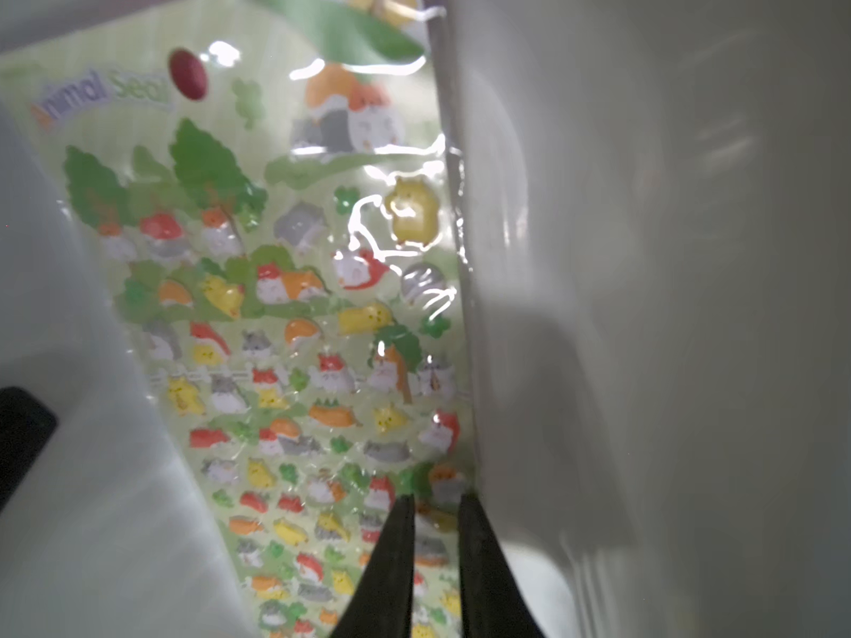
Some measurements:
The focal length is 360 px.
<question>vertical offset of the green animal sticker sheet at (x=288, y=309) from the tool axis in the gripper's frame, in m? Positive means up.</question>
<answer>0.054</answer>
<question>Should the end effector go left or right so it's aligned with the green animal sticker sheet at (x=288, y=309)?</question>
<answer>left</answer>
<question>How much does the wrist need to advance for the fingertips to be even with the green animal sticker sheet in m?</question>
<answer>0.006</answer>
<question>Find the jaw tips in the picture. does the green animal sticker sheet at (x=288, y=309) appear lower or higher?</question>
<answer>higher</answer>
